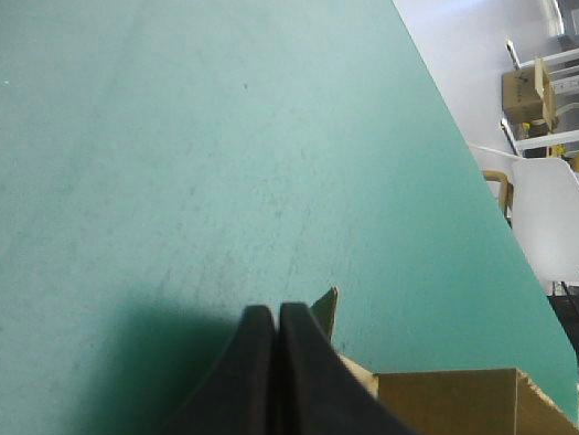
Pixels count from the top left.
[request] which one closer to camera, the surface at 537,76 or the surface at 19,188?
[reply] The surface at 19,188
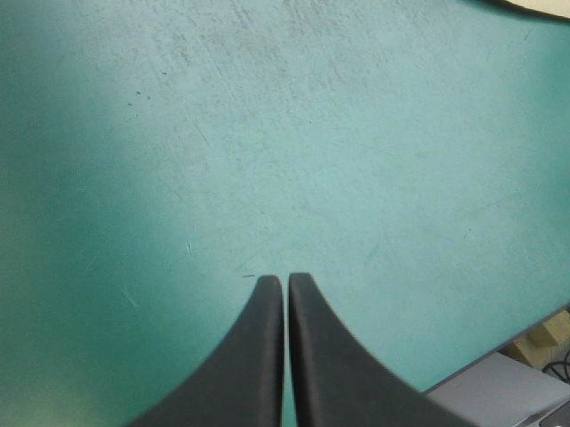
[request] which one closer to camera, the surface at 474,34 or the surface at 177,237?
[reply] The surface at 177,237
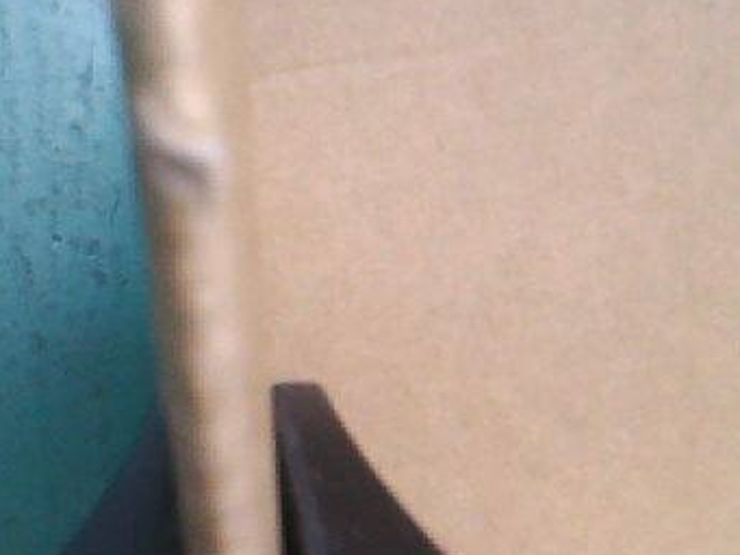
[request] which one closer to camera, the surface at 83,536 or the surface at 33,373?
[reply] The surface at 83,536
